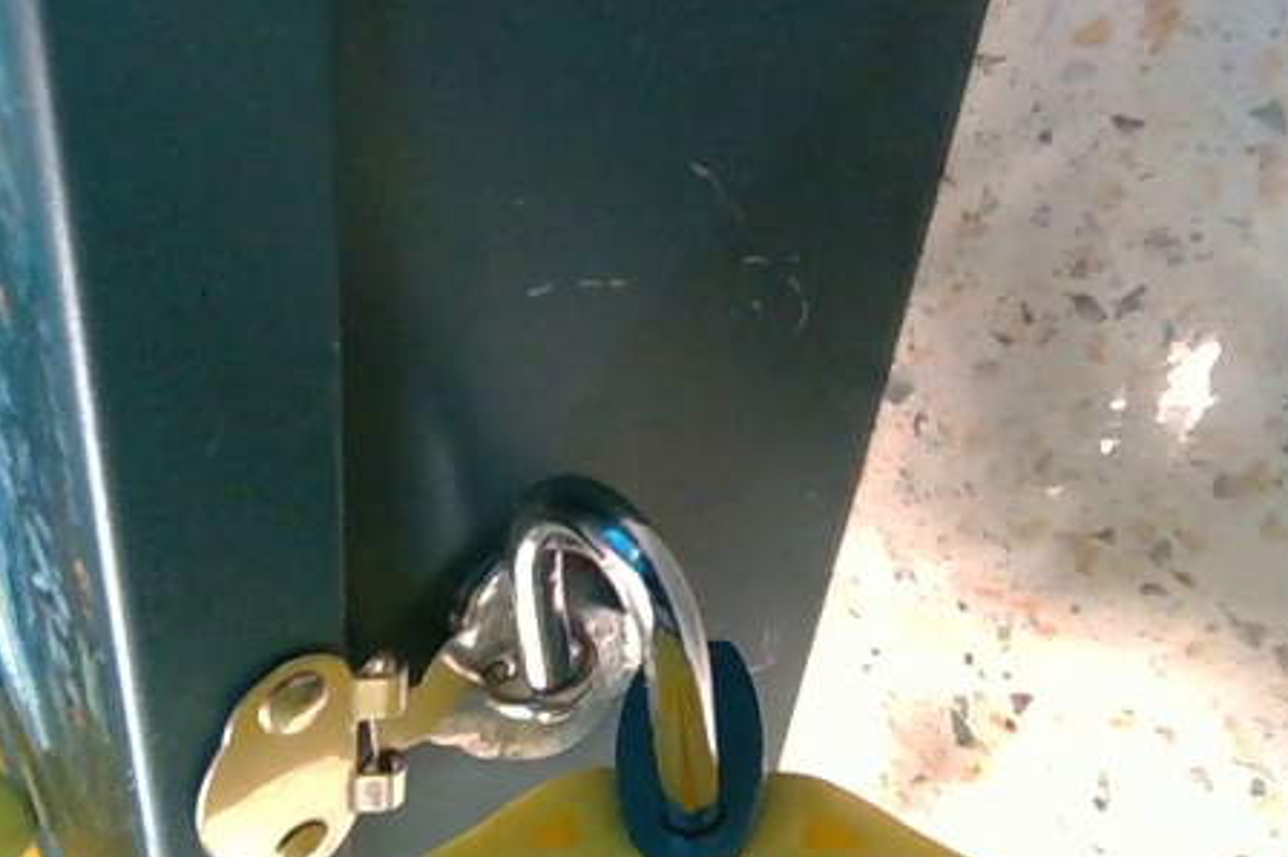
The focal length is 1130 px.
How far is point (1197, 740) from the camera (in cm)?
9.7
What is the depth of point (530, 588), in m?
0.085
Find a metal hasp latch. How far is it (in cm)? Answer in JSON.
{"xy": [579, 605], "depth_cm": 9.0}
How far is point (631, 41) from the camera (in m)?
0.072
